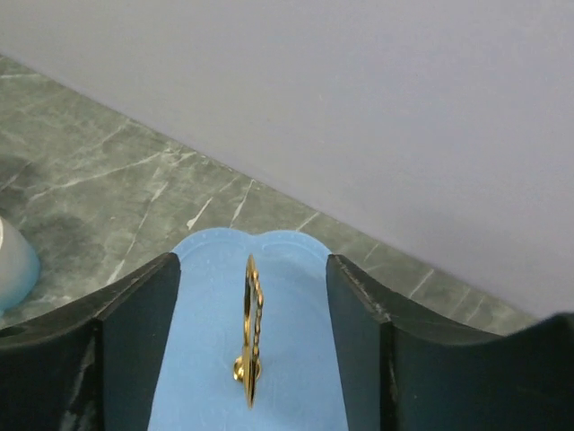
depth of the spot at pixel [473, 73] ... 28 centimetres
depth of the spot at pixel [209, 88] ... 41 centimetres
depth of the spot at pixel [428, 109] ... 32 centimetres
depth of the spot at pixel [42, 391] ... 6 centimetres
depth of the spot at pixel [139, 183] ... 47 centimetres
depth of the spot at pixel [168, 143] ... 51 centimetres
